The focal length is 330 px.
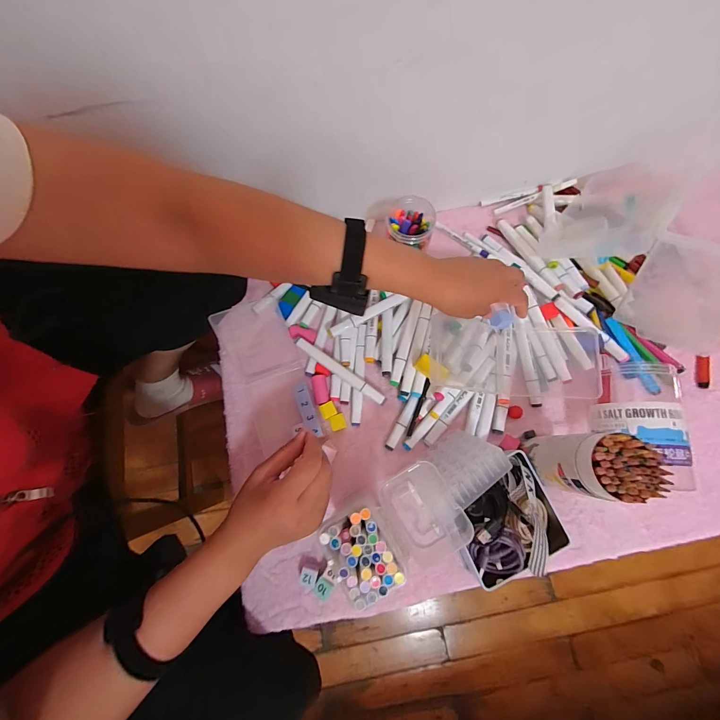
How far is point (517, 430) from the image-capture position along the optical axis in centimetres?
46.2

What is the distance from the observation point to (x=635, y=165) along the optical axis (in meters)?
0.537

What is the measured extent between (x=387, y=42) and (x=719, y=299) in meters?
0.599

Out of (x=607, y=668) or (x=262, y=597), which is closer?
(x=262, y=597)

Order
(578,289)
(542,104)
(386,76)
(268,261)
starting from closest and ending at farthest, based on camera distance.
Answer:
(268,261)
(386,76)
(542,104)
(578,289)

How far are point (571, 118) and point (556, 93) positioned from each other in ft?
0.170

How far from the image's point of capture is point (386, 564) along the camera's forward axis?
30.5cm

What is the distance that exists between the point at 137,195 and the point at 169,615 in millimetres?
354

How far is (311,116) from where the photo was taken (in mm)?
402

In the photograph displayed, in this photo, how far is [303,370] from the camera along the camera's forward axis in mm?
477

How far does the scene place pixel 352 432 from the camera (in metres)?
0.470

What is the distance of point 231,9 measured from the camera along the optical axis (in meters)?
0.282

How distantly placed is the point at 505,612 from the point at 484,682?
15.5 centimetres

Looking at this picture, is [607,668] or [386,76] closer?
[386,76]

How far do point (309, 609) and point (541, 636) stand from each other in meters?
0.749

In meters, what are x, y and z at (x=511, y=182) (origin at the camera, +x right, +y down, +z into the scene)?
(0.241, -0.281, 0.520)

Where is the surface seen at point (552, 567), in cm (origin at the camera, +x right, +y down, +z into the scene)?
(24.6, 26.6, 42.1)

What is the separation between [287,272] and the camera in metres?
0.323

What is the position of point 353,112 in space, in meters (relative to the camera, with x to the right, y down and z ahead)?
(-0.008, -0.301, 0.398)

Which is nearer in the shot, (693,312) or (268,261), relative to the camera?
(268,261)

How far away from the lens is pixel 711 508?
16.94 inches

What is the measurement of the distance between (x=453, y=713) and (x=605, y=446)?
3.004 ft

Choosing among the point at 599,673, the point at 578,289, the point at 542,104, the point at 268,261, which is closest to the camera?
the point at 268,261
